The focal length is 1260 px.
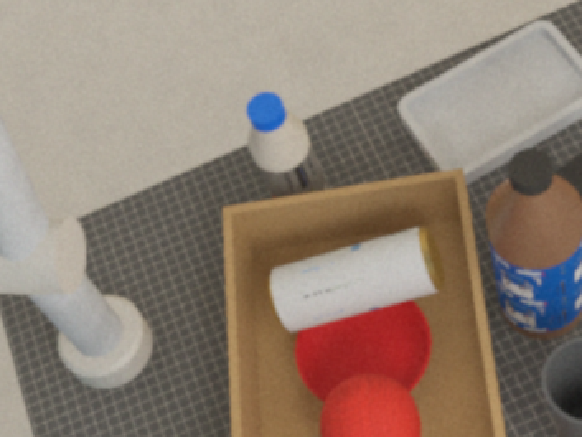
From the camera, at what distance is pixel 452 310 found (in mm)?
1031

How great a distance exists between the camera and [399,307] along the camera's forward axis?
3.374ft

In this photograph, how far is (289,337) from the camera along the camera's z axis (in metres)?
1.051

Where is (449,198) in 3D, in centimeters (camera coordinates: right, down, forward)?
(13.1, -1.6, 103.7)

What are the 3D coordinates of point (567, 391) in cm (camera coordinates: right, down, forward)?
(20.8, 13.0, 93.9)

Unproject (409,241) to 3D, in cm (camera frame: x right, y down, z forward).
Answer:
(9.2, 1.8, 96.7)

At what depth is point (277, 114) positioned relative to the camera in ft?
3.240

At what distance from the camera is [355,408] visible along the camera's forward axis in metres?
0.910

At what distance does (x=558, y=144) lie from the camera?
42.83 inches

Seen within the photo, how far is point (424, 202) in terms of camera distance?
3.410 ft

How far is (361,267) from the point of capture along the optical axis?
97.4 cm

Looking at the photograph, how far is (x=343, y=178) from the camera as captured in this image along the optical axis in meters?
1.117
